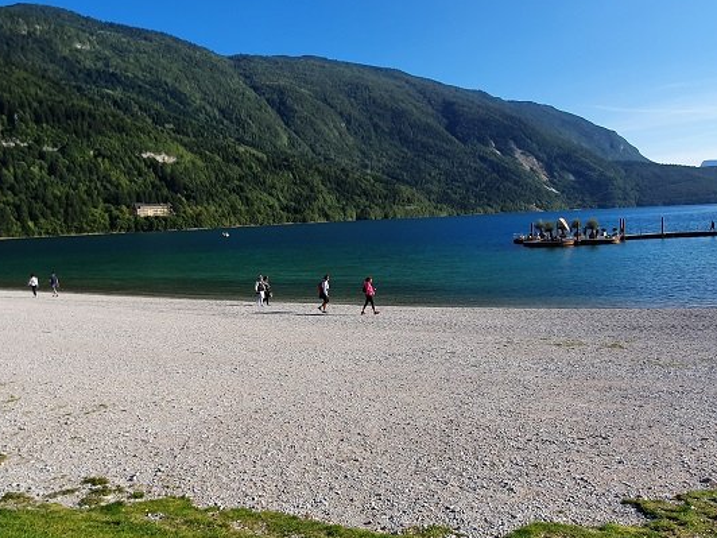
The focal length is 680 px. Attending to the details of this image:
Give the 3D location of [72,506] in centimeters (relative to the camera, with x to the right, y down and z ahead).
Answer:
(-440, 364, 1038)

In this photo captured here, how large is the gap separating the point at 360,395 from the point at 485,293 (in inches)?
1234

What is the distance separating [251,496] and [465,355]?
13727mm

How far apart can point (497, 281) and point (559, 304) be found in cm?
1393

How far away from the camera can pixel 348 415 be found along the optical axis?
15.6 meters

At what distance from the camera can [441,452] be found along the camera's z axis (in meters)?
13.0

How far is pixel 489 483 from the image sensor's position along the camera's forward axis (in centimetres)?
1119

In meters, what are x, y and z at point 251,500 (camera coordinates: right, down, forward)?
(-1.68, 3.62, 10.60)

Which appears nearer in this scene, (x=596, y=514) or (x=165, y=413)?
(x=596, y=514)

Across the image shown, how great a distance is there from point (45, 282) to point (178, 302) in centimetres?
2919

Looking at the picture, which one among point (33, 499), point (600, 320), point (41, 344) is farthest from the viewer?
point (600, 320)

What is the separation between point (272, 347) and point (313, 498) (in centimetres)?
1505

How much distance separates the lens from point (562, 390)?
59.2 ft

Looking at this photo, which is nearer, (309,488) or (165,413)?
(309,488)

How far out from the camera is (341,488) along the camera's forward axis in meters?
11.0

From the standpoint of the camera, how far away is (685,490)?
10676mm

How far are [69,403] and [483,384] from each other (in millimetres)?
10860

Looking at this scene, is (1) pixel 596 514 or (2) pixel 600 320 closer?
(1) pixel 596 514

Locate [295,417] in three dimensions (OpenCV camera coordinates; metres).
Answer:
(-1.44, 3.39, 15.53)

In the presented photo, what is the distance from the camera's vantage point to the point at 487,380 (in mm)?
19339

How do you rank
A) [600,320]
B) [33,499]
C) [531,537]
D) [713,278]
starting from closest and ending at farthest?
[531,537] → [33,499] → [600,320] → [713,278]

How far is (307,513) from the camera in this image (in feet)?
32.8

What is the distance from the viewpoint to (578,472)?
1162cm
